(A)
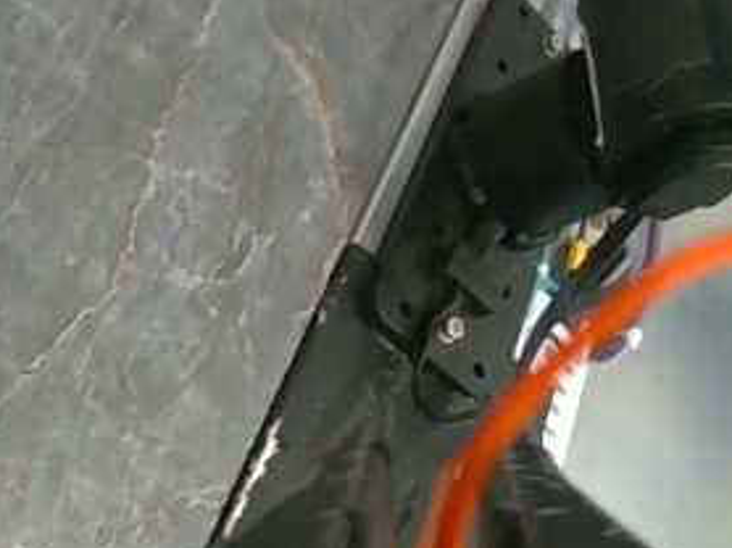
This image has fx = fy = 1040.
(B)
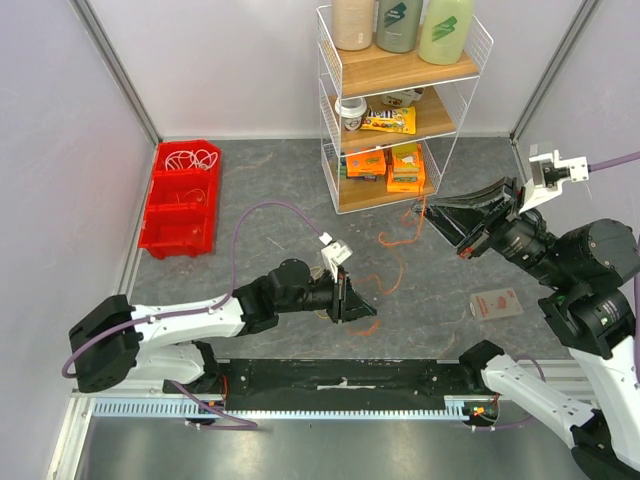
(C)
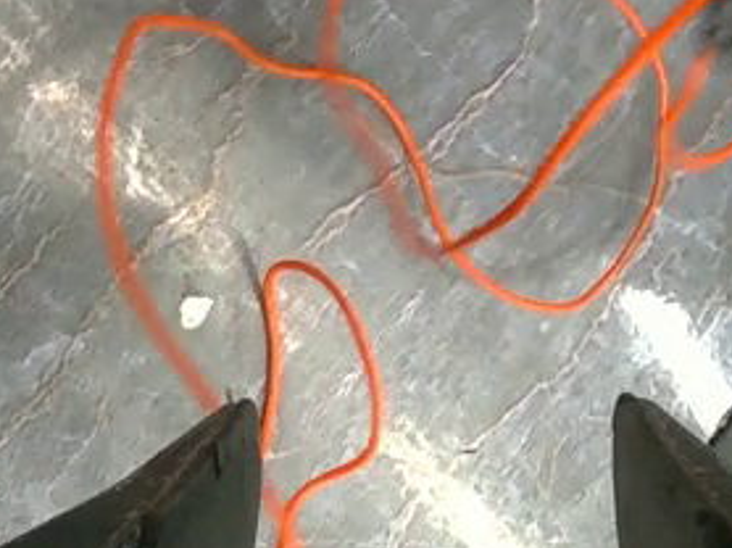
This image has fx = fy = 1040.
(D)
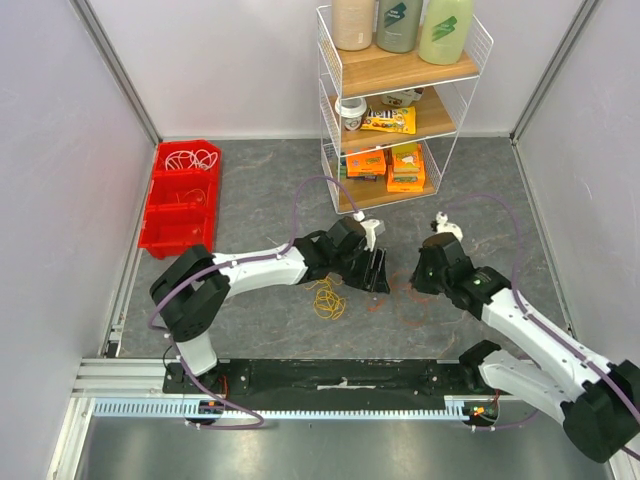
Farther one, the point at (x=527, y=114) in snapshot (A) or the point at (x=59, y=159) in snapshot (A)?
the point at (x=527, y=114) in snapshot (A)

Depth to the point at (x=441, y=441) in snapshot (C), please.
9.6 inches

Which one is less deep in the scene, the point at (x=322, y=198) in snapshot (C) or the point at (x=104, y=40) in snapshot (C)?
the point at (x=104, y=40) in snapshot (C)

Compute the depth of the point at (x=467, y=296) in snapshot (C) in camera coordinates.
9.4 inches

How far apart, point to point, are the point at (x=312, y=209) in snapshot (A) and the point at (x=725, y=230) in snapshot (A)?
11.2 inches

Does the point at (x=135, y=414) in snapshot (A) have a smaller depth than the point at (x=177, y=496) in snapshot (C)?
no

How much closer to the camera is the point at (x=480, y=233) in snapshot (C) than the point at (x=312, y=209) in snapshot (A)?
5.4 inches

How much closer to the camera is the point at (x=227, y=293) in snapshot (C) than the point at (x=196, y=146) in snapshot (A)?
5.6 inches

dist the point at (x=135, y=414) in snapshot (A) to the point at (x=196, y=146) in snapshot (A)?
3.7 inches

